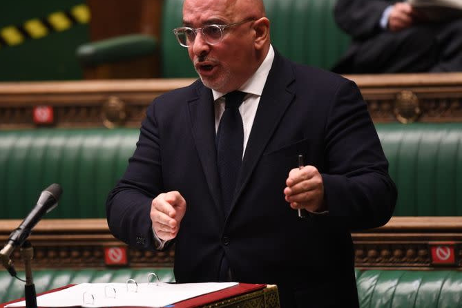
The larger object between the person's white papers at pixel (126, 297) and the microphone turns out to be the person's white papers.
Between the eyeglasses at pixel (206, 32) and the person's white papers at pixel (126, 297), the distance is 0.6 meters.
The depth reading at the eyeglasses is 2.9 meters.
